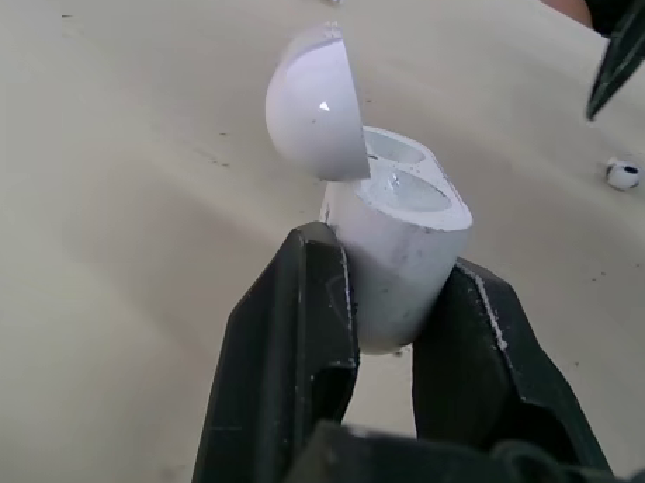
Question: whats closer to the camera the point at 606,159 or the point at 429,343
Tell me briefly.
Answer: Should be the point at 429,343.

